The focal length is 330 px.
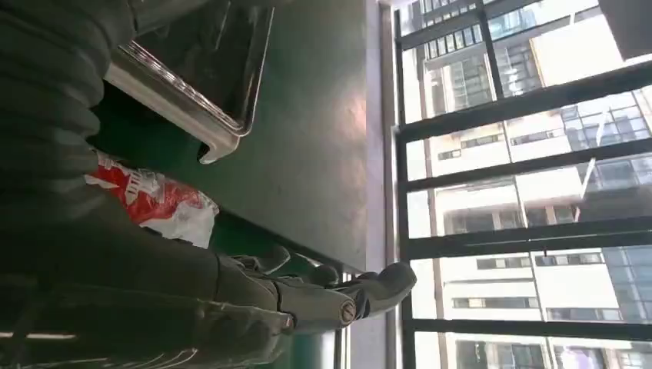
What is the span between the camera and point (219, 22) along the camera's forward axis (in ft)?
0.927

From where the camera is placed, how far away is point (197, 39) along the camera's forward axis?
26.1 centimetres

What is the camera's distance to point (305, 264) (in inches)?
20.10

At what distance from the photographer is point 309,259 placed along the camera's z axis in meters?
0.520

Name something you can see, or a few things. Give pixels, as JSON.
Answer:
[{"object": "parcel", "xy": [154, 200]}]

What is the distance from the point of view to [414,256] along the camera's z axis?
2.817 metres

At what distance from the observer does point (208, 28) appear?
0.274 metres
